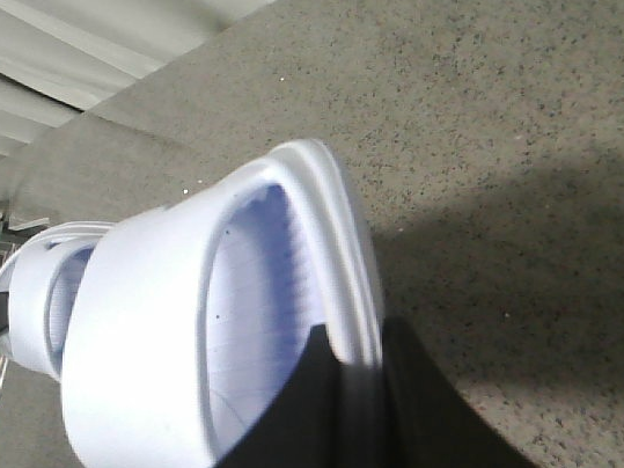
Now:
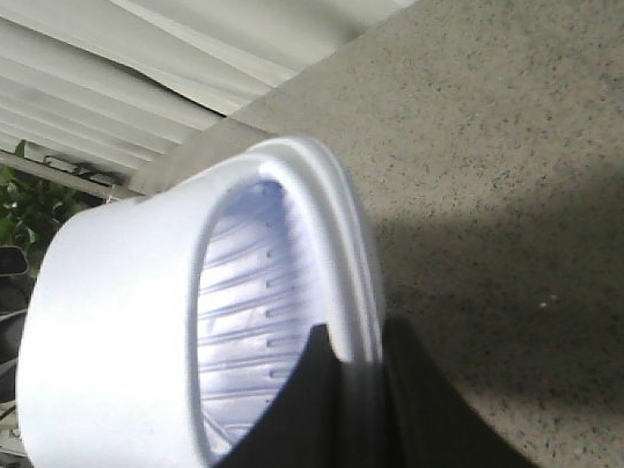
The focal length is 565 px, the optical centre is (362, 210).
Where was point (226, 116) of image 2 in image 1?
[84, 110]
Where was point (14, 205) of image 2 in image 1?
out of view
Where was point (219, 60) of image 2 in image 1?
[80, 51]
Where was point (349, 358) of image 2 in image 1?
moved
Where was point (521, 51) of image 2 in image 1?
[374, 38]
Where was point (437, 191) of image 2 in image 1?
hidden
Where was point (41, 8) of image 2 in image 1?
out of view
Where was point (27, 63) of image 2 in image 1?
out of view
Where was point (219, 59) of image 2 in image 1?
[80, 50]
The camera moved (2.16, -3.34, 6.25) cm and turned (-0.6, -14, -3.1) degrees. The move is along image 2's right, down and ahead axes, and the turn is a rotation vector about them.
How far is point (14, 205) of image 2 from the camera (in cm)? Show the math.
Same point in image 1: out of view, so can't triangulate
Depth by eye ≈ 150.7 cm
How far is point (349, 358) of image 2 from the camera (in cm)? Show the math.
Same point in image 1: it moved, so can't triangulate
Depth by eye ≈ 9.7 cm
